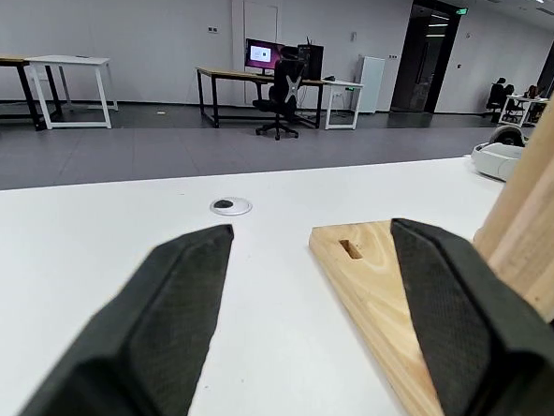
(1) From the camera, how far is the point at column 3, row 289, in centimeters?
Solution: 25.6 centimeters
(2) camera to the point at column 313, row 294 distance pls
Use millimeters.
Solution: 271 millimeters
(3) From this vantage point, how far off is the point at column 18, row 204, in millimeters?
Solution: 382 millimeters
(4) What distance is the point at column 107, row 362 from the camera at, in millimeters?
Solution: 48 millimeters
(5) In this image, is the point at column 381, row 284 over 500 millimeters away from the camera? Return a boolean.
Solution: False
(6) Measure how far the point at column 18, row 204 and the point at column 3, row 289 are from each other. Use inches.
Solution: 6.8 inches
